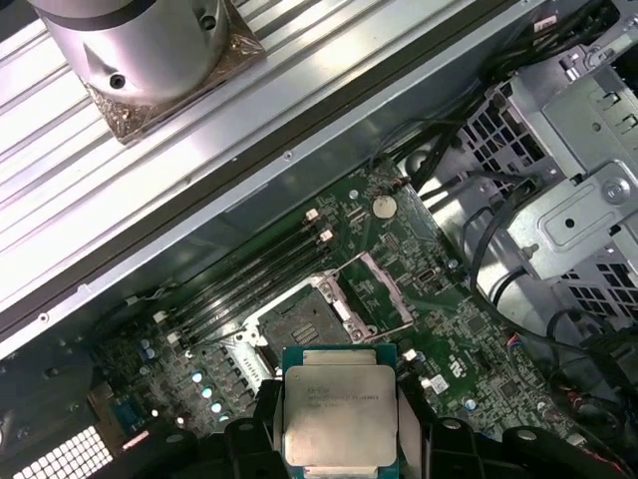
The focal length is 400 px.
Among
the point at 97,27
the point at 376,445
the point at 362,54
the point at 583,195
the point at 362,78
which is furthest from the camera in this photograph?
the point at 362,54

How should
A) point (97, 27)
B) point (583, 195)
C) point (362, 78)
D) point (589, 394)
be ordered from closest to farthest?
point (362, 78) → point (583, 195) → point (97, 27) → point (589, 394)

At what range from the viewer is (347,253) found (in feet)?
1.088

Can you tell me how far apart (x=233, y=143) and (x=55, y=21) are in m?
0.154

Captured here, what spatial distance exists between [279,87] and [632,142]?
277 mm

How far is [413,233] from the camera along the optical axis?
1.090 feet

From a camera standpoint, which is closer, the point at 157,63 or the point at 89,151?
the point at 157,63

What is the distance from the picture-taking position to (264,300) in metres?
0.329

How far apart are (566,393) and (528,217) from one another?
0.167m

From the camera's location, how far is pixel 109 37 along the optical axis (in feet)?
0.933

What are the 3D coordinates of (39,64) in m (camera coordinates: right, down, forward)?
(-0.268, -0.174, 0.378)

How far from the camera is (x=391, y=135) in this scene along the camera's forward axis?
0.299m

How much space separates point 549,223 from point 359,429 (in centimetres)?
18.5

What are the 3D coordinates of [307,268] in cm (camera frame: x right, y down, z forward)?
(-0.8, 2.1, 33.0)

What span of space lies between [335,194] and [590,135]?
18.3 cm

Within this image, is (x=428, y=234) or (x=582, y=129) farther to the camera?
(x=428, y=234)

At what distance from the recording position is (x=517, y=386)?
0.321 metres

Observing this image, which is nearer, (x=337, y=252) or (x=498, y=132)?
(x=498, y=132)

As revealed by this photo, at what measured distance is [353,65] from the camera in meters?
0.366

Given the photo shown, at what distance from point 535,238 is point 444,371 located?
13.6 centimetres

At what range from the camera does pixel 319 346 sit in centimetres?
15.9

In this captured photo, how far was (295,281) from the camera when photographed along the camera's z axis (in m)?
0.329

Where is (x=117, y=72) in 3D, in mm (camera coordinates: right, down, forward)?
(-166, -142, 325)
